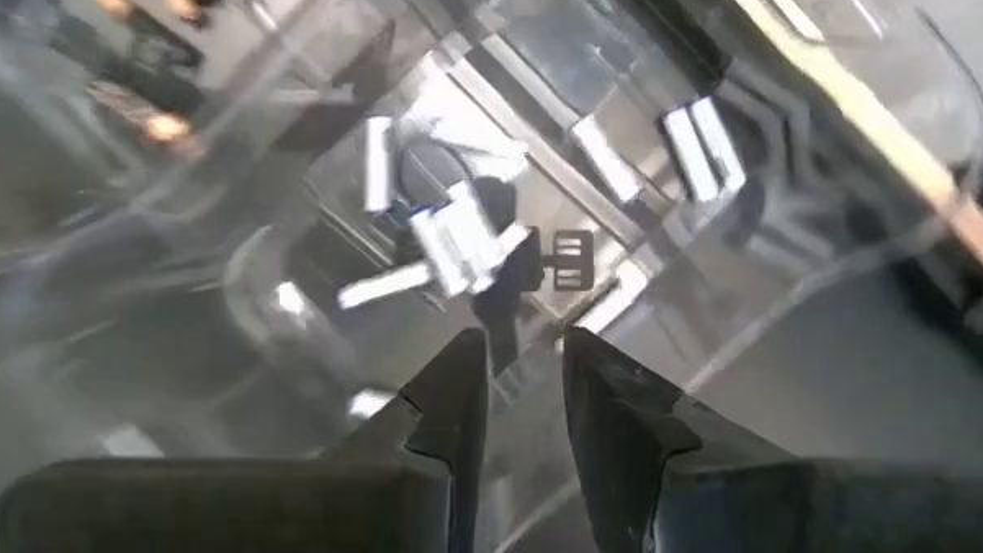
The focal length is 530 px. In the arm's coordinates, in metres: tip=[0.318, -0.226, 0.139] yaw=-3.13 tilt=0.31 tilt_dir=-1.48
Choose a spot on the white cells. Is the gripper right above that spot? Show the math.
White cells: at (462, 246)
Spot straight below the gripper: (499, 285)
Error right in the picture ≈ -0.018 m
Error up in the picture ≈ 0.019 m
Picture right, in the arm's axes = (cos(yaw), sin(yaw)) = (cos(-3.13), sin(-3.13)) = (-1.000, -0.012)
Picture up, in the arm's axes = (-sin(yaw), cos(yaw)) = (0.012, -1.000)
Move = error right · picture right + error up · picture up = -0.018 · (-1.000, -0.012) + 0.019 · (0.012, -1.000) = (0.018, -0.019) m
New position = tip + move = (0.318, -0.226) + (0.018, -0.019) = (0.336, -0.245) m
Length of the move = √(0.018² + (-0.019)²) = 0.026 m
Lined up (within 0.02 m)? 0.026 ≥ 0.02, so no
